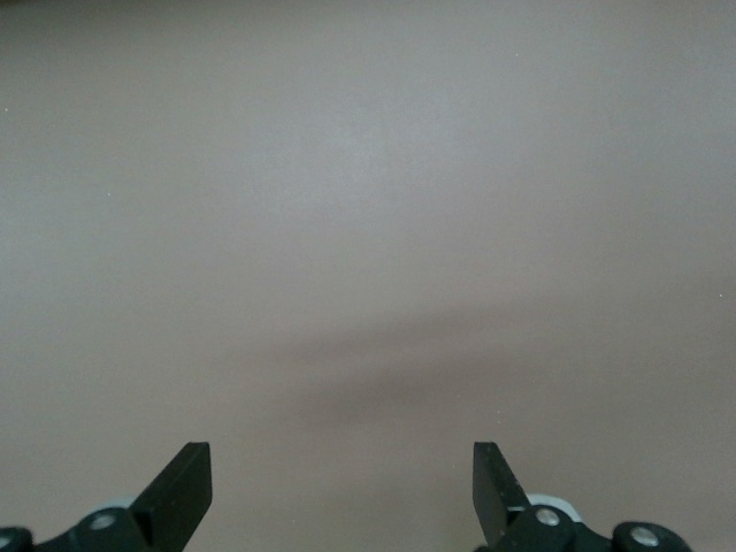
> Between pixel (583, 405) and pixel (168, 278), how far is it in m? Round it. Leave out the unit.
0.60
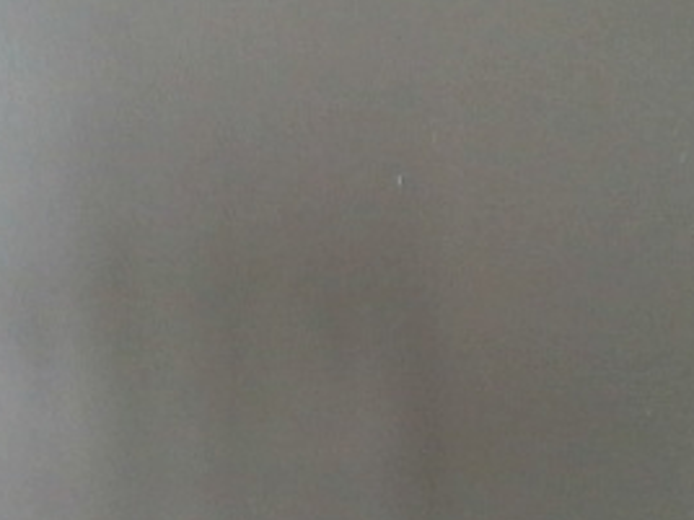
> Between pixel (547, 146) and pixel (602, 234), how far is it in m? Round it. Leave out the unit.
0.04
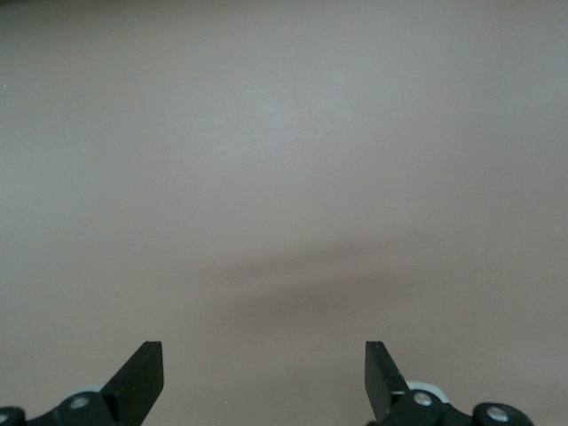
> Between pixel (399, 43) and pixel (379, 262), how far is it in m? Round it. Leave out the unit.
0.37
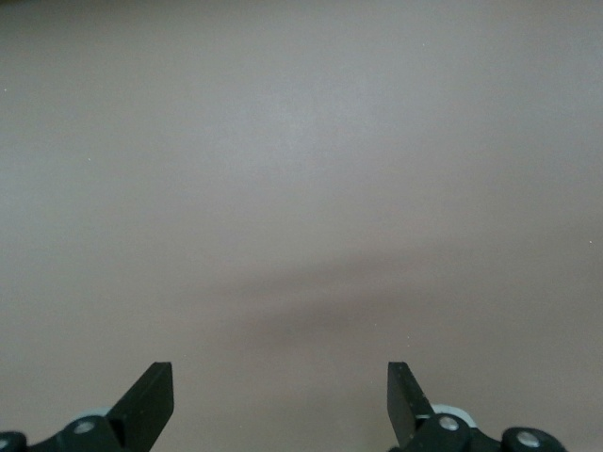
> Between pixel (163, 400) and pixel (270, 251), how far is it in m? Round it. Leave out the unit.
0.47
